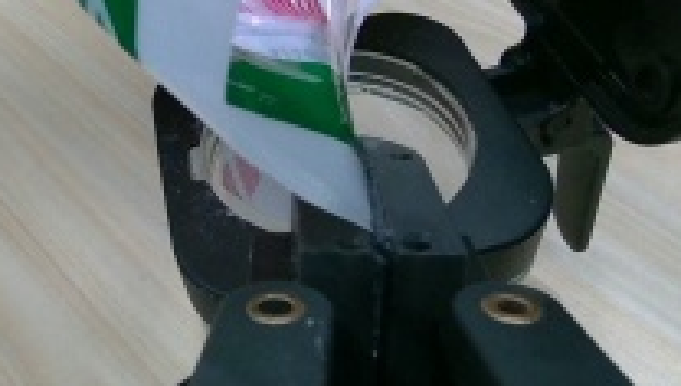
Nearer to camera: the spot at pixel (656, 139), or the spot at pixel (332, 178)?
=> the spot at pixel (332, 178)
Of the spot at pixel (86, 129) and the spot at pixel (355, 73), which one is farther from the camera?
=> the spot at pixel (86, 129)
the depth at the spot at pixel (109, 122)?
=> roughly 26.7 centimetres
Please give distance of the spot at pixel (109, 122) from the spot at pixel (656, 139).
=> roughly 20.2 centimetres
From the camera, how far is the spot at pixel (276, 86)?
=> roughly 9.2 centimetres
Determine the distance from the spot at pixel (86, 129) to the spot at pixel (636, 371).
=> roughly 20.2 centimetres
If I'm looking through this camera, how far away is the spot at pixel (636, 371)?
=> roughly 20.2 centimetres
